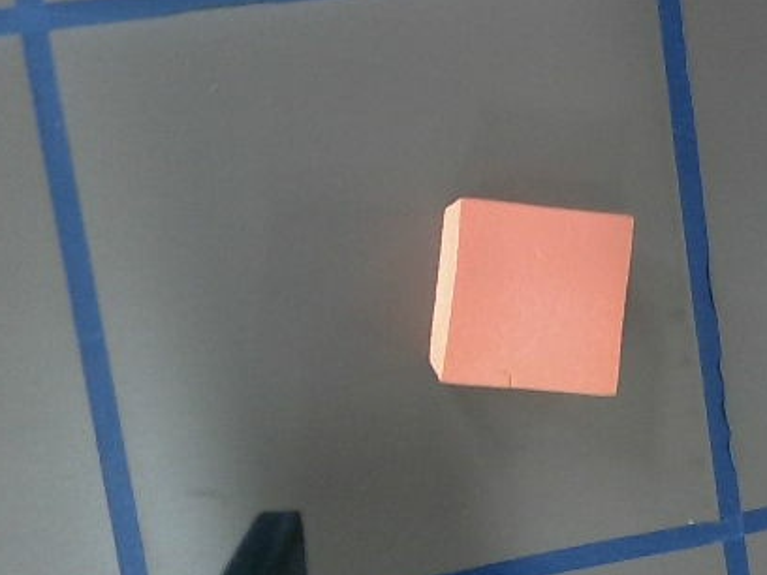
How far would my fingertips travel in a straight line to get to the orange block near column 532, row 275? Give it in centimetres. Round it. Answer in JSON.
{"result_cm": 14}
